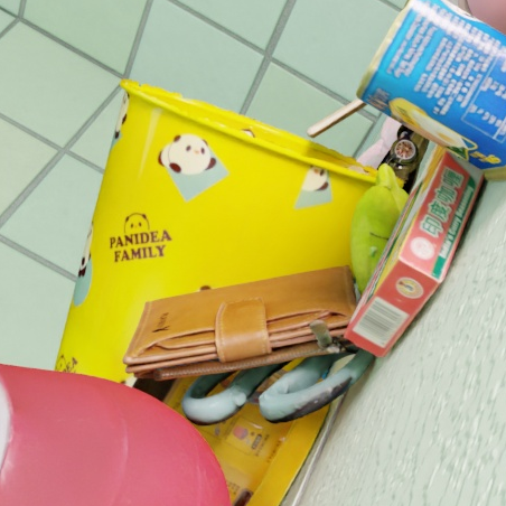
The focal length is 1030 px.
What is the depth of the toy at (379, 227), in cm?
63.4
